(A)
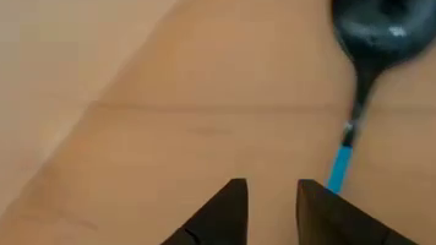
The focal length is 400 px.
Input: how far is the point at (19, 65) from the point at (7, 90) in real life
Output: About 1.2 cm.
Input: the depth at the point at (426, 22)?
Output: Approximately 12.5 cm.
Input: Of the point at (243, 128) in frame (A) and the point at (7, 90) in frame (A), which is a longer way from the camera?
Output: It's the point at (7, 90) in frame (A).
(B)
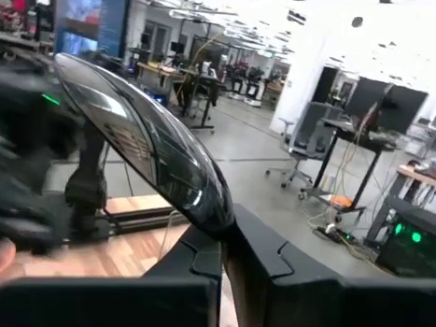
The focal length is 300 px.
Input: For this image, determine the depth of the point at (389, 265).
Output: Depth: 281.5 cm.
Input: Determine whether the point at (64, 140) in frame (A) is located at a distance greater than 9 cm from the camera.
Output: Yes
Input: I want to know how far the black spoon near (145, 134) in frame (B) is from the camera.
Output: Close to 7.7 cm.
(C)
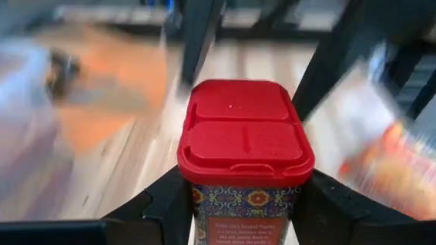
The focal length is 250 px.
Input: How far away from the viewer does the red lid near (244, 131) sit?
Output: Somewhere near 9.0 cm.
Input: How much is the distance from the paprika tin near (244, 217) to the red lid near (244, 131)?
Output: Roughly 3.1 cm in a straight line.
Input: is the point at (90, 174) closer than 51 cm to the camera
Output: Yes
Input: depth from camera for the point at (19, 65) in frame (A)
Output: Depth: 17.9 cm.
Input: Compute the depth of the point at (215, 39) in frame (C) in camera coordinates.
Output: It's 56.2 cm away.
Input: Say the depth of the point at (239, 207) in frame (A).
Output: 8.6 cm or so.
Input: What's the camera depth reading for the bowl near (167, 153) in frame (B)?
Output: Somewhere near 7.7 cm.
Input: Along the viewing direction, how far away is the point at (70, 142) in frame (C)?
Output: Looks like 33.0 cm.
